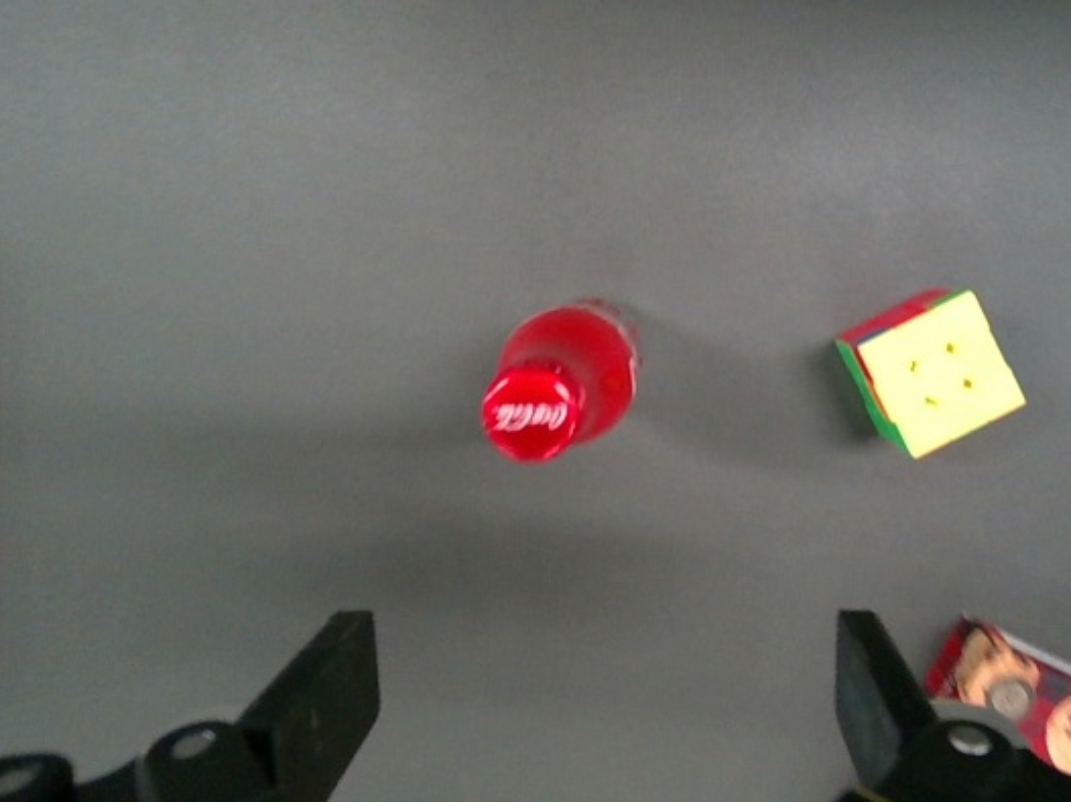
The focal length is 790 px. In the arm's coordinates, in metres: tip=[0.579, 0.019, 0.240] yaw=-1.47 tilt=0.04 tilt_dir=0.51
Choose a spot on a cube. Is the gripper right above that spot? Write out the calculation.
Cube: pixel (929, 370)
Where the gripper would land: (639, 415)
Gap right in the image ≈ 0.129 m
Gap up in the image ≈ 0.027 m
Image right, in the arm's axes = (cos(yaw), sin(yaw)) = (cos(-1.47), sin(-1.47)) = (0.101, -0.995)
Image up, in the arm's axes = (-sin(yaw), cos(yaw)) = (0.995, 0.101)
Move = gap right · image right + gap up · image up = 0.129 · (0.101, -0.995) + 0.027 · (0.995, 0.101) = (0.040, -0.126) m
Target = tip + move = (0.579, 0.019) + (0.040, -0.126) = (0.619, -0.107) m
Distance to move = √(0.040² + (-0.126)²) = 0.132 m
Lined up (within 0.02 m)? 0.132 ≥ 0.02, so no
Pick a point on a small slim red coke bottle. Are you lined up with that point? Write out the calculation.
Small slim red coke bottle: pixel (563, 384)
Where the gripper would land: (639, 415)
Gap right in the image ≈ -0.015 m
Gap up in the image ≈ 0.040 m
Image right, in the arm's axes = (cos(yaw), sin(yaw)) = (cos(-1.47), sin(-1.47)) = (0.101, -0.995)
Image up, in the arm's axes = (-sin(yaw), cos(yaw)) = (0.995, 0.101)
Move = gap right · image right + gap up · image up = -0.015 · (0.101, -0.995) + 0.040 · (0.995, 0.101) = (0.038, 0.019) m
Target = tip + move = (0.579, 0.019) + (0.038, 0.019) = (0.617, 0.038) m
Distance to move = √(0.038² + 0.019²) = 0.042 m
Lined up (within 0.02 m)? 0.042 ≥ 0.02, so no
